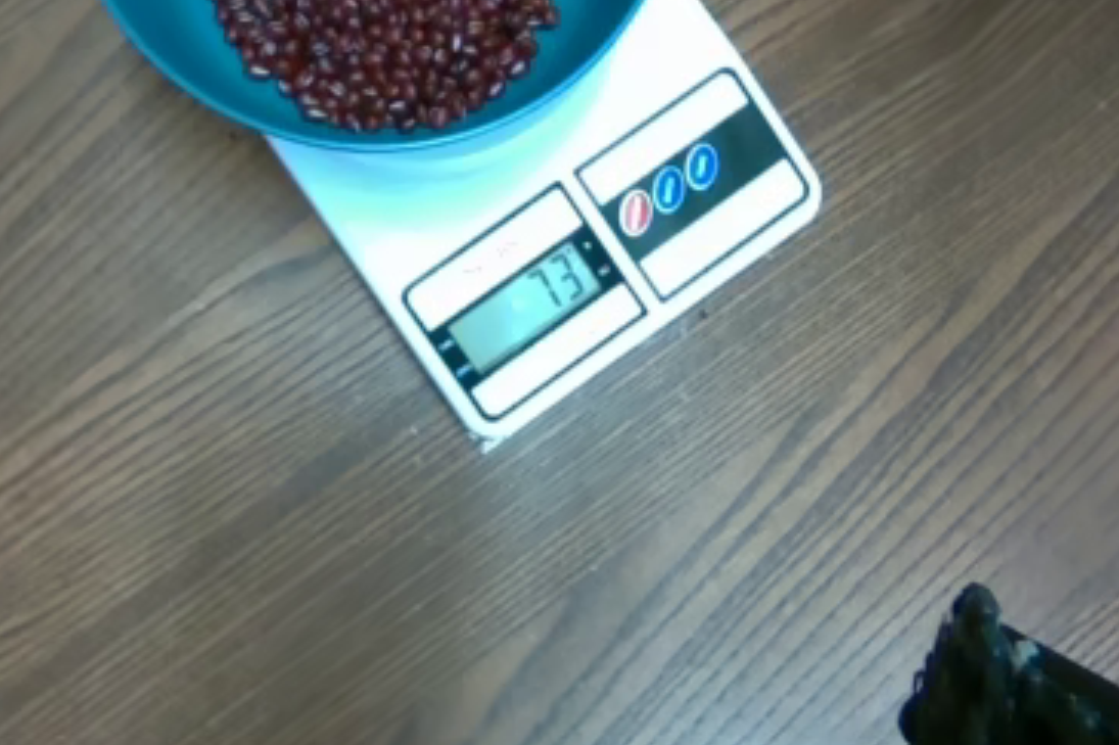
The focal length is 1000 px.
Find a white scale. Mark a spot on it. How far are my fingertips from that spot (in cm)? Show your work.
Where the fingertips would meet: pixel (457, 661), depth ≈ 9.5 cm
White scale: pixel (541, 240), depth ≈ 34.5 cm
Forward = object depth − fingertip depth = 34.5 − 9.5 = 25.0 cm
Right of the fingertips ≈ 2.6 cm
Down from the fingertips ≈ -5.7 cm
Straight-line distance = √(forward² + right² + down²) = √(25.0² + 2.6² + (-5.7)²) = 25.8 cm
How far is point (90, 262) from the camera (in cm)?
35.8
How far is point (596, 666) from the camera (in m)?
0.35
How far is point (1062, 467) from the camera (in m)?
0.37
